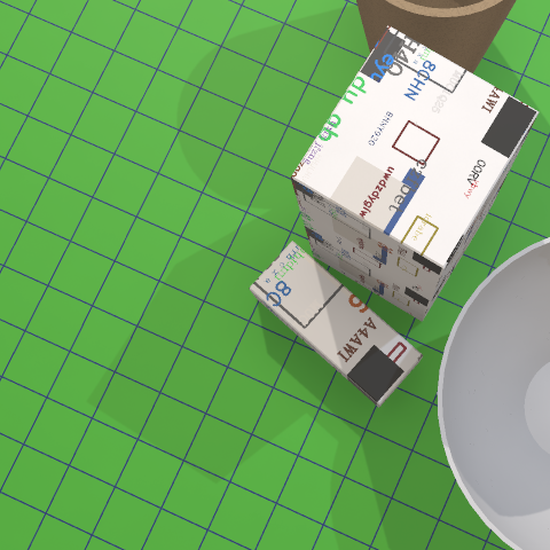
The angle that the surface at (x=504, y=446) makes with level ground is 52°.
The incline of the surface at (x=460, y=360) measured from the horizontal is 66°.
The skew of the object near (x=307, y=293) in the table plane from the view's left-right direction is 42°.
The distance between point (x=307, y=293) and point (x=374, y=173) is 6 inches.
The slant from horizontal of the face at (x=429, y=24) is 85°.
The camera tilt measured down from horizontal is 79°.
